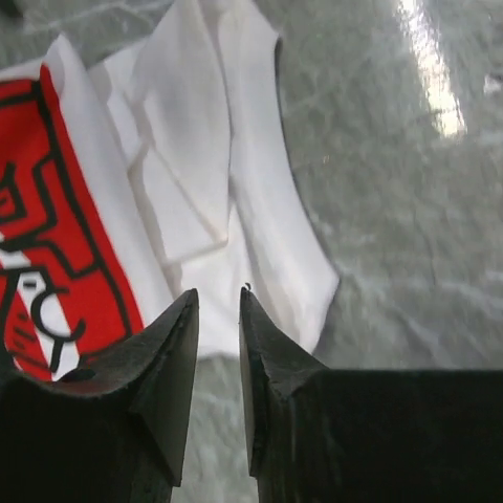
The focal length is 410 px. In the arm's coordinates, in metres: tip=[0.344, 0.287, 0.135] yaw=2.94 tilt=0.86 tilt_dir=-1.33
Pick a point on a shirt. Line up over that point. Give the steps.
Shirt: pixel (204, 178)
Going straight down, the gripper lands at: (311, 258)
Gap right in the picture ≈ -0.076 m
Gap up in the picture ≈ 0.050 m
Picture right, in the arm's axes = (cos(yaw), sin(yaw)) = (cos(2.94), sin(2.94)) = (-0.980, 0.200)
Picture up, in the arm's axes = (-sin(yaw), cos(yaw)) = (-0.200, -0.980)
Move = gap right × picture right + gap up × picture up = -0.076 × (-0.980, 0.200) + 0.050 × (-0.200, -0.980) = (0.064, -0.064) m
Goal = tip + move = (0.344, 0.287) + (0.064, -0.064) = (0.408, 0.223) m
Distance to move = √(0.064² + (-0.064)²) = 0.091 m
Lined up to begin with (within 0.02 m)? 0.091 ≥ 0.02, so no
